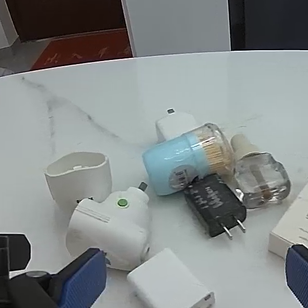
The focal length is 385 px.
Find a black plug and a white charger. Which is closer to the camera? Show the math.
Black plug: pixel (216, 205), depth ≈ 30.4 cm
White charger: pixel (170, 290), depth ≈ 24.9 cm
Depths: 24.9 < 30.4
Closer to the camera: white charger
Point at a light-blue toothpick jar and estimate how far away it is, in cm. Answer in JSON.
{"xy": [186, 159], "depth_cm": 31.7}
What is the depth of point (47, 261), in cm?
30.2
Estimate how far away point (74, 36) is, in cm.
224.4
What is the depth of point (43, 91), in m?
0.495
